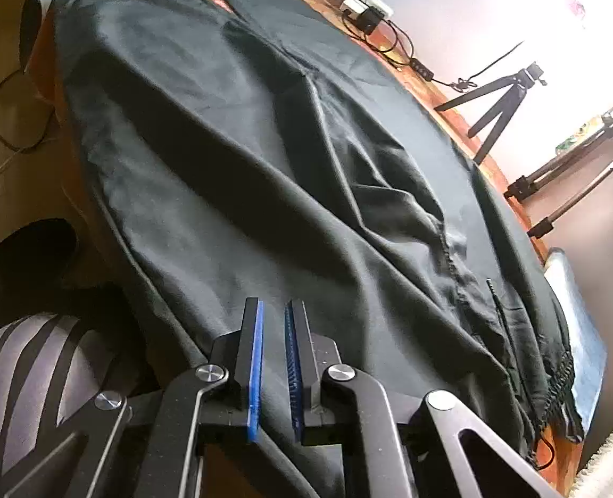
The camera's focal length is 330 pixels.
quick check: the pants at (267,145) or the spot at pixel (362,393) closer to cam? spot at pixel (362,393)
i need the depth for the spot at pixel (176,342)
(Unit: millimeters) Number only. 128
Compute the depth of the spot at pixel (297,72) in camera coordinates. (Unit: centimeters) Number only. 25.5
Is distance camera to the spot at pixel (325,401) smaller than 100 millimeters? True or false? true
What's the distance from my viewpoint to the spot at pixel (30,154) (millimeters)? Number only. 416
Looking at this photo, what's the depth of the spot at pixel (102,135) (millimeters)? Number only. 153
